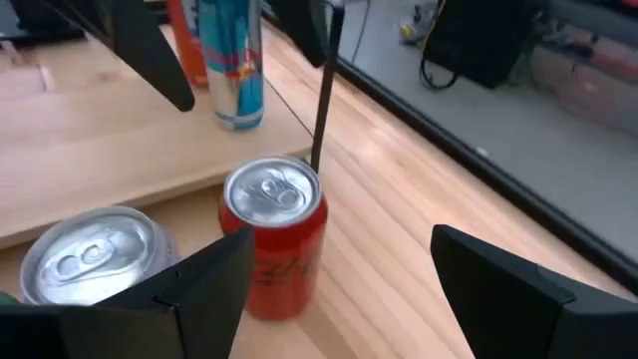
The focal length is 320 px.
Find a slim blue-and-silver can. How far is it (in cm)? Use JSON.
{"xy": [229, 16], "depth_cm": 25.3}
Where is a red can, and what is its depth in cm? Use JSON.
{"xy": [273, 200], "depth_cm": 17.3}
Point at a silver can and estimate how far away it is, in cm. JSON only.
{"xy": [105, 249], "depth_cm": 14.6}
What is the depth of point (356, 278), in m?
0.28
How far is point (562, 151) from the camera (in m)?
1.79
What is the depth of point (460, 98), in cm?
207.3
